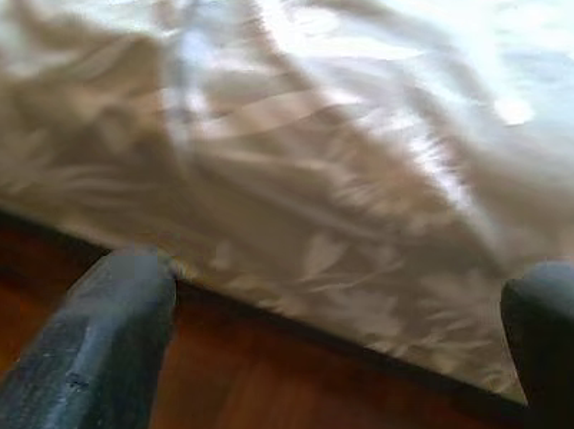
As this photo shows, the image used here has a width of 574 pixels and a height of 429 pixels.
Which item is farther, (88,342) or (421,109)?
(421,109)

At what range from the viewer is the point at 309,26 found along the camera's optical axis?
14.73 inches

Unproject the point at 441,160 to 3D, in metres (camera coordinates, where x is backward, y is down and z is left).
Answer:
(-0.347, -0.032, -0.093)

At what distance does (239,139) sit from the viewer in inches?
14.59

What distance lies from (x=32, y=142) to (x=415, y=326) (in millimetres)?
325

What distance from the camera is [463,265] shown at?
0.368 metres

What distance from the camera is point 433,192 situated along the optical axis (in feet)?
1.140

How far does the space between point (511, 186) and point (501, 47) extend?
0.092 meters

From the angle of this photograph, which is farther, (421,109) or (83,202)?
(83,202)

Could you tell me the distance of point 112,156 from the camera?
0.408 meters

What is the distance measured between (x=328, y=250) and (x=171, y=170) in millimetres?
124

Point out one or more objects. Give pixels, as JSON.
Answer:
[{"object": "wooden floor", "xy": [7, 343]}]

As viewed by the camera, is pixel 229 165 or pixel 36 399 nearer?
pixel 36 399

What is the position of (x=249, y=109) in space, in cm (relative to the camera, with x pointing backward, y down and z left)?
(-36.7, -6.5, 2.4)

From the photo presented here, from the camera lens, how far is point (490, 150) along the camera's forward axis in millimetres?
344

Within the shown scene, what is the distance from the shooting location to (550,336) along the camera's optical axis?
8.0 centimetres

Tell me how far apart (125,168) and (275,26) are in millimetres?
144

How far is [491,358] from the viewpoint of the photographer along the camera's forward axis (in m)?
0.447
